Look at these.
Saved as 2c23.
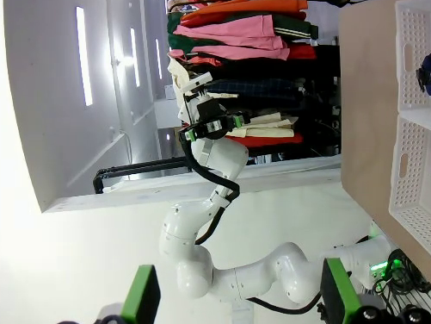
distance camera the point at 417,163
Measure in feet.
1.7 feet
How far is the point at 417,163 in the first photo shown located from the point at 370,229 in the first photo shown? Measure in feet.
2.0 feet
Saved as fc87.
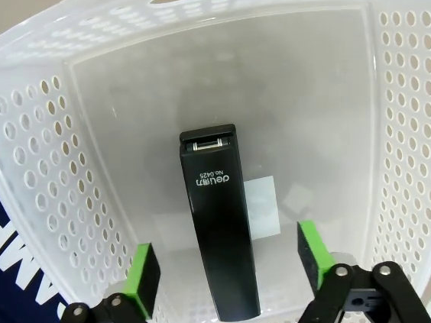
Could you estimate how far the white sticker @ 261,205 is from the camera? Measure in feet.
0.6 feet
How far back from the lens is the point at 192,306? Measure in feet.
0.7 feet
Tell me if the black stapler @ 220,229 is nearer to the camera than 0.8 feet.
Yes
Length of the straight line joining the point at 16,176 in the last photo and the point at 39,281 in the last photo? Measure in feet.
0.4 feet
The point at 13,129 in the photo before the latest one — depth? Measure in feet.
5.6 feet
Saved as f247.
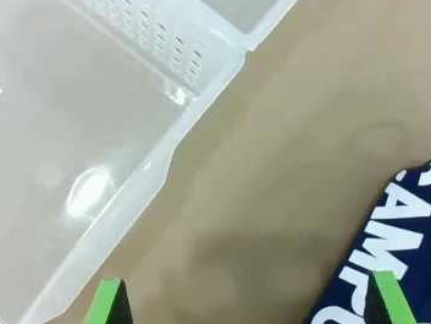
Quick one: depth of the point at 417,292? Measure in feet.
0.6 feet
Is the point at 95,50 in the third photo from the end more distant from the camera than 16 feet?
No
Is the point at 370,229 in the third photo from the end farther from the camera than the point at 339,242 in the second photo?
Yes
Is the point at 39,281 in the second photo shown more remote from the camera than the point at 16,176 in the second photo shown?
Yes
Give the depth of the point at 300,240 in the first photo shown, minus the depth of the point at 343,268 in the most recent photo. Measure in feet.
5.9 feet
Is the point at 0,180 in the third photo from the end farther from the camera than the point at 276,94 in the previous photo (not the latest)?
Yes
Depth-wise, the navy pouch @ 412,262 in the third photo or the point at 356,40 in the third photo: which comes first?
The navy pouch @ 412,262 in the third photo
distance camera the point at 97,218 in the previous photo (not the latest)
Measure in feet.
0.5 feet
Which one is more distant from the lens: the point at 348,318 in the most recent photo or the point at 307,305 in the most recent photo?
The point at 307,305 in the most recent photo
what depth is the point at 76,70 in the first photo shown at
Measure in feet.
8.5 feet
